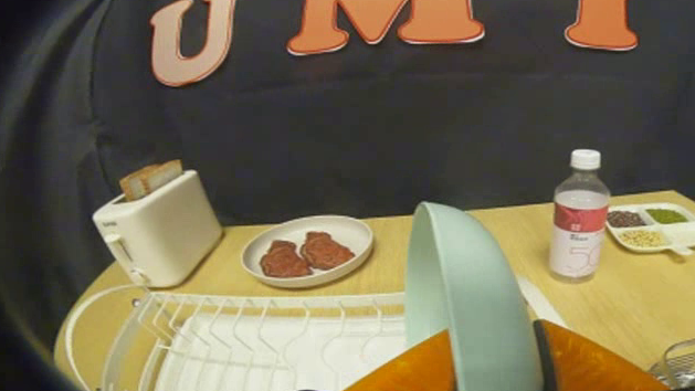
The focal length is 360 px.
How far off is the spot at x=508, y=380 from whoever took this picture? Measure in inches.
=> 3.0 inches
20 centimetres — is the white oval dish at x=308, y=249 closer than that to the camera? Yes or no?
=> no
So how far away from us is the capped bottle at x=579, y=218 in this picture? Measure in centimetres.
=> 31.5 centimetres
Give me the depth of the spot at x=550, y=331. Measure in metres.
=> 0.103 metres
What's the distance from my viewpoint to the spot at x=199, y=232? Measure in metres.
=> 0.562 metres
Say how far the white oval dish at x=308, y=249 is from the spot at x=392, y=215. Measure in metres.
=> 0.235 metres
